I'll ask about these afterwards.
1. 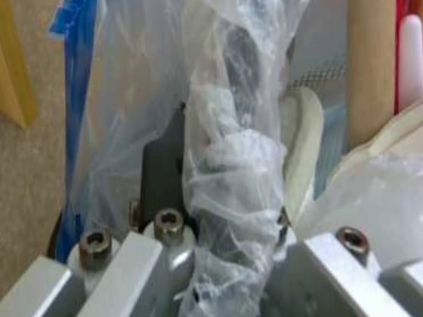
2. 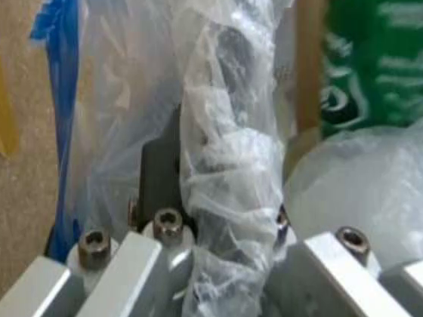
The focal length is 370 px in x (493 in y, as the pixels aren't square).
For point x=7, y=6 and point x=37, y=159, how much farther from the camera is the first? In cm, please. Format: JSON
{"estimate_cm": 9}

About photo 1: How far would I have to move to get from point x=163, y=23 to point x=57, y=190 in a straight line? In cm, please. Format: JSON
{"estimate_cm": 36}

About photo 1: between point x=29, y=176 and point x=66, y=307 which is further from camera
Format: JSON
{"estimate": "point x=29, y=176"}

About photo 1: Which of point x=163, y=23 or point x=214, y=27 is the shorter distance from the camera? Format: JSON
{"estimate": "point x=214, y=27"}

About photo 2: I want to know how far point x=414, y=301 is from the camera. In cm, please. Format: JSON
{"estimate_cm": 9}

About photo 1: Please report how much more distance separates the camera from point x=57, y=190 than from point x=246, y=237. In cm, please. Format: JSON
{"estimate_cm": 34}

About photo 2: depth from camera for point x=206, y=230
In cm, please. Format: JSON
{"estimate_cm": 10}

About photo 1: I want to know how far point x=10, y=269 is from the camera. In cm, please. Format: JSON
{"estimate_cm": 39}

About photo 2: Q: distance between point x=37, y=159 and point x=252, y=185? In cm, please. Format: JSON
{"estimate_cm": 46}

